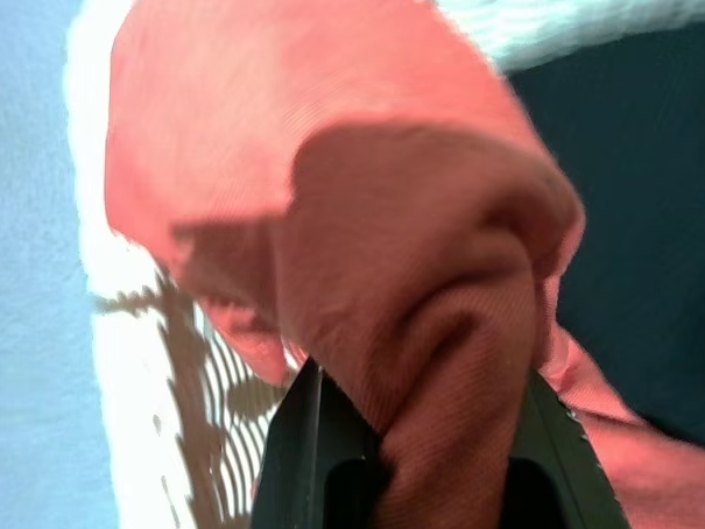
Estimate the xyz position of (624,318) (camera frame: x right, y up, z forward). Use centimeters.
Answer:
(10.3, -2.1, 17.2)

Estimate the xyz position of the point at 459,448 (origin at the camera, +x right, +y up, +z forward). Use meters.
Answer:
(0.016, -0.027, 0.066)

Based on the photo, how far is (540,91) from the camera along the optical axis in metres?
0.18

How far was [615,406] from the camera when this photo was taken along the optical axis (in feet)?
0.57

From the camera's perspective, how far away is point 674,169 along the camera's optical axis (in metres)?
0.18

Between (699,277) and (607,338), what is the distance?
0.04 metres

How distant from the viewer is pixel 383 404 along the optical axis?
2.85 inches

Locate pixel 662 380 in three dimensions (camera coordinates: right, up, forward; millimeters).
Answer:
(117, -44, 169)

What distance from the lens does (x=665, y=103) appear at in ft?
0.59

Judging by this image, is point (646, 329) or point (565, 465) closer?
point (565, 465)

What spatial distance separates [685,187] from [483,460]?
17.0 cm

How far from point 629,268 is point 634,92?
69 mm

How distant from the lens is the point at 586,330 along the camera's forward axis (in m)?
0.18

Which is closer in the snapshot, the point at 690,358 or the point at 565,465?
the point at 565,465

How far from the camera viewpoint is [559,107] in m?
0.18

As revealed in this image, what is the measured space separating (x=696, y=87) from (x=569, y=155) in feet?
0.17

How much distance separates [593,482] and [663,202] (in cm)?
15.6

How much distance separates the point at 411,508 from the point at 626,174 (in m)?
0.17

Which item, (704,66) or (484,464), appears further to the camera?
(704,66)

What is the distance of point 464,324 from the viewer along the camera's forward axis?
0.07m

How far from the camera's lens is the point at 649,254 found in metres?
0.17
